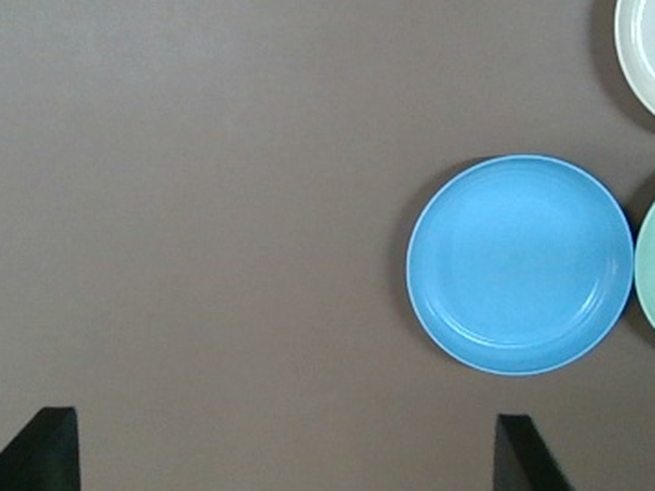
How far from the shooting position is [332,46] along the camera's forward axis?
1.966 feet

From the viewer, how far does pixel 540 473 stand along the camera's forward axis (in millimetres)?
127

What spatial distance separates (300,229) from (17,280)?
26.7cm

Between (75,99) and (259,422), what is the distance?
342mm

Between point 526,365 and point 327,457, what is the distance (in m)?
0.206

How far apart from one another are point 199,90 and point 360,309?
24.4 centimetres

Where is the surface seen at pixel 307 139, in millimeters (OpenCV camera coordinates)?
(-18, -94, 619)

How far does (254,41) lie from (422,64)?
0.147m

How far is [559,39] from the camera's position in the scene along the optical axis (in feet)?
1.941

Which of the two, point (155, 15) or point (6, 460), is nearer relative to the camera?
point (6, 460)

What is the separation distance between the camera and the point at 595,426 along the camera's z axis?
67.5 cm

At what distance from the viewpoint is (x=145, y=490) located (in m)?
0.706

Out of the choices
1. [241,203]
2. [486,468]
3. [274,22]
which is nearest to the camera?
[274,22]

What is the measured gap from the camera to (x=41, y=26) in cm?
60.2

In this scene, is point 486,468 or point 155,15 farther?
point 486,468

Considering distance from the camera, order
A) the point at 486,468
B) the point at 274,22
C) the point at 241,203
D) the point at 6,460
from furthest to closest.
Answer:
1. the point at 486,468
2. the point at 241,203
3. the point at 274,22
4. the point at 6,460

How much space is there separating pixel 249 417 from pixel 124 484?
141 mm

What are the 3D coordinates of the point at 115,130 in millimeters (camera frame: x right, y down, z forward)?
(-188, -103, 623)

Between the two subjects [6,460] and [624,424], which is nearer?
[6,460]

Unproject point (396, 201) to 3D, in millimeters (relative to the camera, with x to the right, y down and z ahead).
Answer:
(62, -40, 631)

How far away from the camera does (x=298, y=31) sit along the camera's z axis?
597mm

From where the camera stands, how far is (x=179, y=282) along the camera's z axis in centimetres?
65.5

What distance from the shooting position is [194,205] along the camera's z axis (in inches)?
25.07
